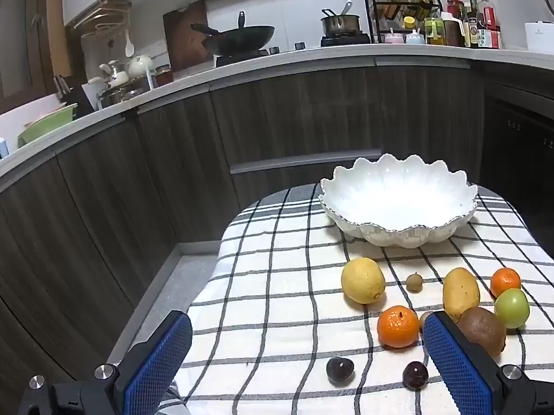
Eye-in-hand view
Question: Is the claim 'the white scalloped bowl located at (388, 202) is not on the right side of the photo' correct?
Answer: no

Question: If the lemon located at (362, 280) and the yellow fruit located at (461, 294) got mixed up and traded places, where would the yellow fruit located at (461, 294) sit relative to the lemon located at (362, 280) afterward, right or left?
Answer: left

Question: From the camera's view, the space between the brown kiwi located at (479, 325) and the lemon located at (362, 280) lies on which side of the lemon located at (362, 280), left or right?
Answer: right

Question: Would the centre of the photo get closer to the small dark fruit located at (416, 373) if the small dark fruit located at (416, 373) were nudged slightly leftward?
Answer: yes

